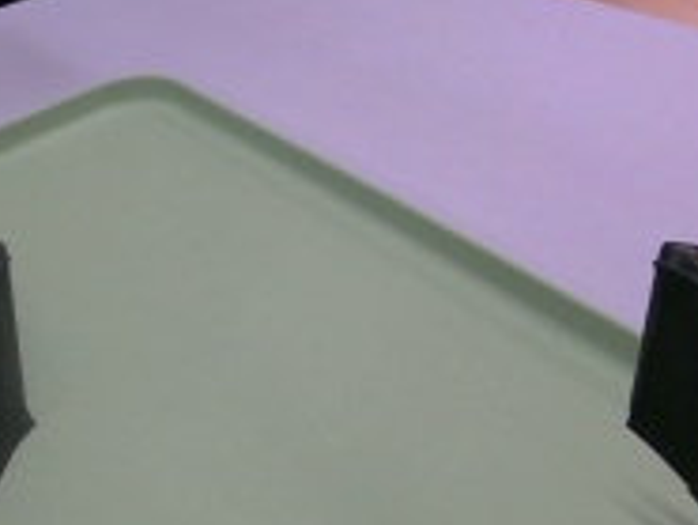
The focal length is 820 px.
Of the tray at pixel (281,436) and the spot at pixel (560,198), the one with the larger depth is the spot at pixel (560,198).
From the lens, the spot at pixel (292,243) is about 32.1 centimeters away.
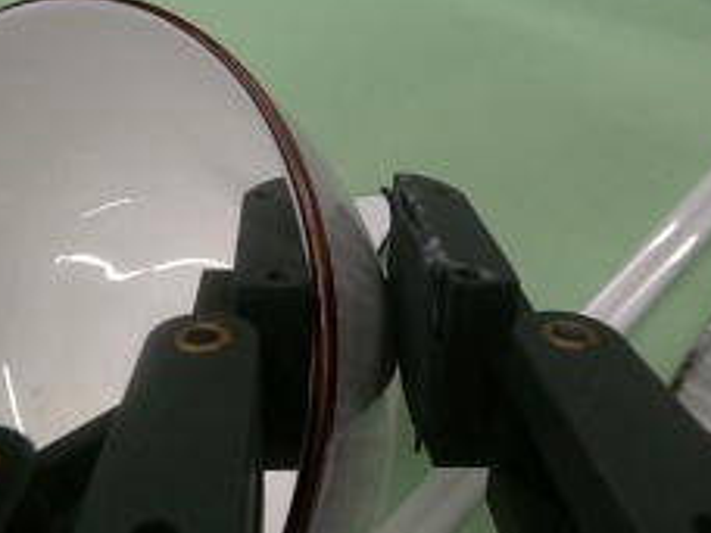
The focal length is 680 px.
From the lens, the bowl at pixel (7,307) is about 16.9 centimeters away.
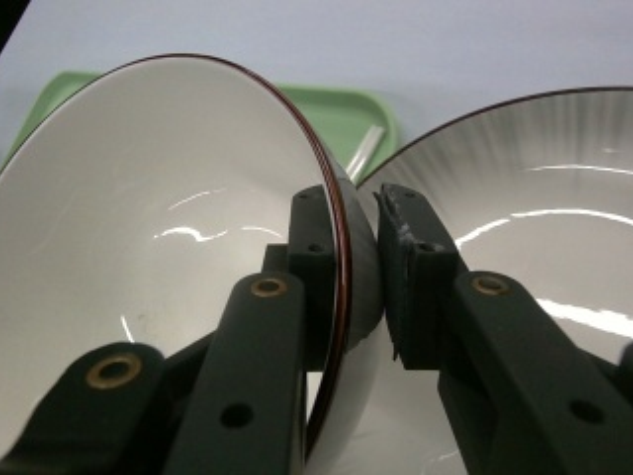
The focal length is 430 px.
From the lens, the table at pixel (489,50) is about 19.1 centimeters away.
